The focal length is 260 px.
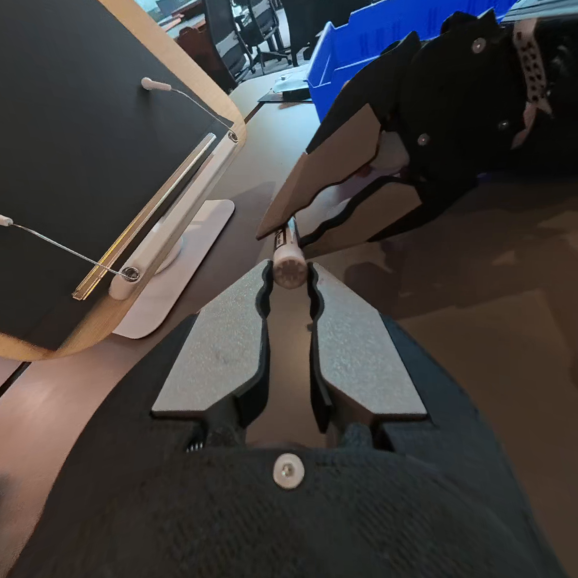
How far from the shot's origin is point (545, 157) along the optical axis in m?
0.218

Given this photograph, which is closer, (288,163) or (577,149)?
(577,149)

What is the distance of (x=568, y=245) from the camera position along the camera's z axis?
195mm

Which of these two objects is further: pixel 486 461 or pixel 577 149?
pixel 577 149

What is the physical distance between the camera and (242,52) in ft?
7.970

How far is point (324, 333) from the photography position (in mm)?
86

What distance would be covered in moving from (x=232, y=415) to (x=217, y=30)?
295.8 cm

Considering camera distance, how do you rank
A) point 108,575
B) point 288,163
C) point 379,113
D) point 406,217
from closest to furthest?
point 108,575 < point 379,113 < point 406,217 < point 288,163

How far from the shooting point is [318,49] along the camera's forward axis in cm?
33.8

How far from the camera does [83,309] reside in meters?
0.185

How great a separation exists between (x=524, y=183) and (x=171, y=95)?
35.4 centimetres

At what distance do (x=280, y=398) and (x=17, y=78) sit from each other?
12.07 inches

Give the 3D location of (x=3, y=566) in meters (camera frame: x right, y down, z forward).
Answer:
(-0.209, 0.204, 0.195)

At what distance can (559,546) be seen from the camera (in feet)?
0.392

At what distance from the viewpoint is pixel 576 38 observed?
7.2 centimetres

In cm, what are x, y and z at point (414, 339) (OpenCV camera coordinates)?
(9.3, 3.7, 19.3)

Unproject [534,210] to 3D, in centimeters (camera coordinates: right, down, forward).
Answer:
(20.8, -6.6, 22.0)

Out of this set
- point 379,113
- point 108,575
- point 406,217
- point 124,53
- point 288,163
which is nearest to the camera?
point 108,575

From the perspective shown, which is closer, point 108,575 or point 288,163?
point 108,575

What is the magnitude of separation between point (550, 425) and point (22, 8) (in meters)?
0.466

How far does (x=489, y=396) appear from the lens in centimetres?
16.0

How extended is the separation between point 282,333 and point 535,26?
215mm

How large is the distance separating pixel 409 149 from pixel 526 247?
139 mm
